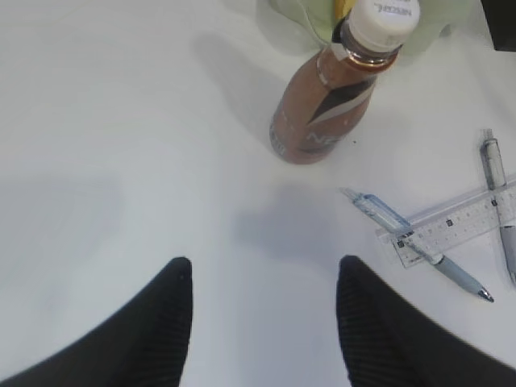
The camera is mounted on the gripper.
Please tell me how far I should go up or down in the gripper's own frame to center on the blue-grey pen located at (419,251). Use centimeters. The up/down offset of the blue-grey pen located at (419,251) from the tool axis, in the end effector's frame, is 9.8 cm down.
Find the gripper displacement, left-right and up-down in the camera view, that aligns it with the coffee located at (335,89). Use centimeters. The offset is 4.3 cm to the right and 3.8 cm up.
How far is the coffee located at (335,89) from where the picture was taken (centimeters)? Depth: 23.8 cm.
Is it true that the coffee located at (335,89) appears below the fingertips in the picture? No.
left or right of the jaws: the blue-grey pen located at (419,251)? Confirmed: right.
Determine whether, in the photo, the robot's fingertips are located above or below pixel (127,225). The robot's fingertips appear below pixel (127,225) in the photo.
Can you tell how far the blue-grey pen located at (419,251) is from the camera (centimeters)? It's about 32.7 cm away.
